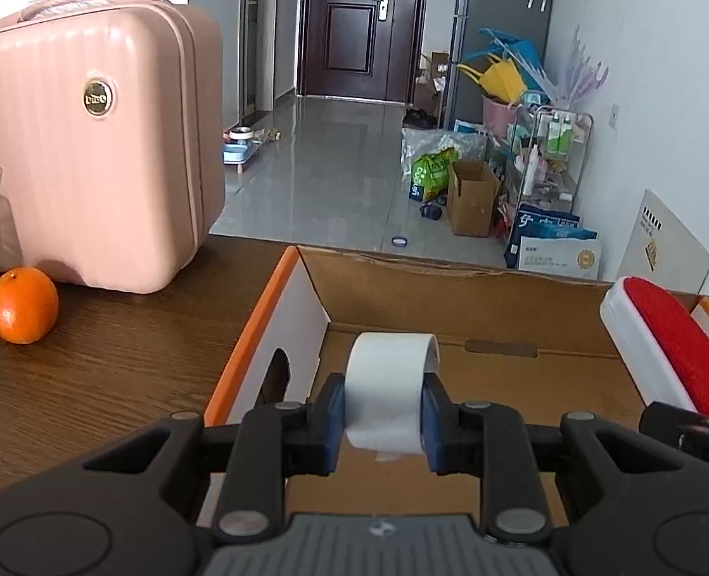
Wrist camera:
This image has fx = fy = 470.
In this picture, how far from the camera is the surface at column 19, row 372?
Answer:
Estimated at 29.7 centimetres.
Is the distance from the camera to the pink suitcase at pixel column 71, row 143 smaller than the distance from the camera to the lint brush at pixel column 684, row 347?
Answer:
no
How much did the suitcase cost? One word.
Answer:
Unknown
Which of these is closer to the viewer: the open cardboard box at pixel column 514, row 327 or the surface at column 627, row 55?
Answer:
The open cardboard box at pixel column 514, row 327 is nearer.
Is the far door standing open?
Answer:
No, it's closed.
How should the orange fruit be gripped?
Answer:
Gently, around its sides.
